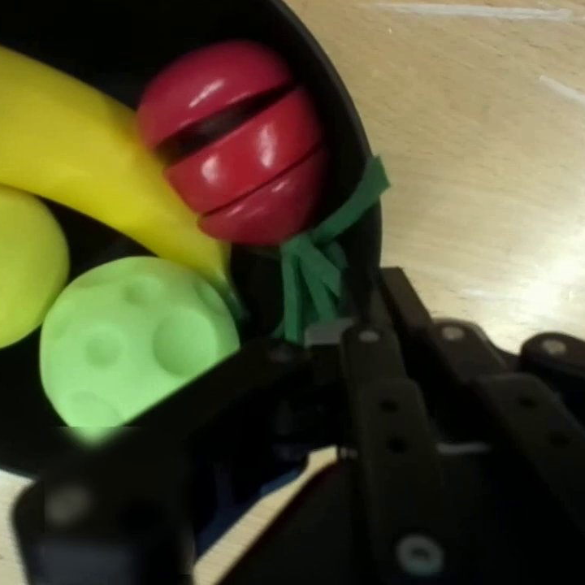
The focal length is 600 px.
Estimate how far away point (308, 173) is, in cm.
17.4
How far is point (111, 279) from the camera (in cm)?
18.3
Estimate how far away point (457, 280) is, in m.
0.243
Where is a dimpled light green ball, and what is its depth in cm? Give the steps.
Pixel: (137, 326)
Endpoints: (45, 388), (206, 282)
Apparent size = √((206 - 45)² + (388 - 282)²) = 193 px
Physical size ≈ 5.9 cm
Distance from the camera = focal length · physical size / apparent size = 600 · 5.9 / 193 = 18.3 cm
